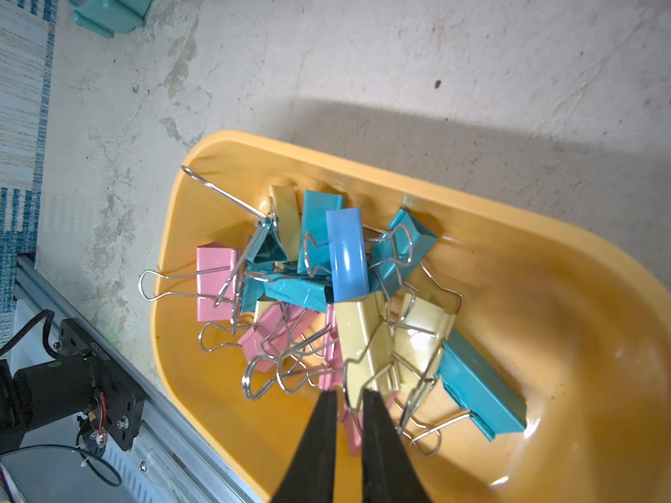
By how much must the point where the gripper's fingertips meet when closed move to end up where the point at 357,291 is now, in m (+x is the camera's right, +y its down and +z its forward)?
(0.007, -0.029, 0.062)

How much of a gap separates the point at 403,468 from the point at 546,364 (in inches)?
4.63

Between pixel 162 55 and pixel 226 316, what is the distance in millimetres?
269

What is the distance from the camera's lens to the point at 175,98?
29.1 cm

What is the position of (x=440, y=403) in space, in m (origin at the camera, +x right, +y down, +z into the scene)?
(0.062, 0.083, 0.164)

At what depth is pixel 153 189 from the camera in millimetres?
314

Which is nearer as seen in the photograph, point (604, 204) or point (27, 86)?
point (604, 204)

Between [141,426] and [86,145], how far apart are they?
34.1 centimetres

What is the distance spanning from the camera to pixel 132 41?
0.327 metres

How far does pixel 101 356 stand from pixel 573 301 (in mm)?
474

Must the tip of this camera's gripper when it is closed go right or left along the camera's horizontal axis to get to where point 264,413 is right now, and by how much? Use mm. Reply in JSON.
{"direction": "left", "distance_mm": 51}

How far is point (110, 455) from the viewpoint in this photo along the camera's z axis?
361 millimetres

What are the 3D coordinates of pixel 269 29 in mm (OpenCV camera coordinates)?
(-52, -165, 226)

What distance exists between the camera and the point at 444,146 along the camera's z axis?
0.161 m

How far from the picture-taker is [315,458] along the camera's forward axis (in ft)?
0.219

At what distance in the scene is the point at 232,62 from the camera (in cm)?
24.8

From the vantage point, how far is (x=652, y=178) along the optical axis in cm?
11.7

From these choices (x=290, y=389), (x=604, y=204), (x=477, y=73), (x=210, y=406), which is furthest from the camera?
(x=290, y=389)

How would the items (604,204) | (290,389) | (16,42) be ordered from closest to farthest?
(604,204)
(290,389)
(16,42)

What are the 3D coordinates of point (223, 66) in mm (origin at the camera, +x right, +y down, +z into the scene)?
(-99, -153, 254)

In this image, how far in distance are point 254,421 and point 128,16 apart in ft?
1.282

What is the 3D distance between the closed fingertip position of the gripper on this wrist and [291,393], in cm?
12.4

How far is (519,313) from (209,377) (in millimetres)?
198

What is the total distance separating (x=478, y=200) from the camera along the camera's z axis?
0.093 m

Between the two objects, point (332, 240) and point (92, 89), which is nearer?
point (332, 240)

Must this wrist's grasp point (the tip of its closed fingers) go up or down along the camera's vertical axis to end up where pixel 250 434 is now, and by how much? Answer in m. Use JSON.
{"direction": "down", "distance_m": 0.054}

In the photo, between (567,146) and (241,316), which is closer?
(567,146)
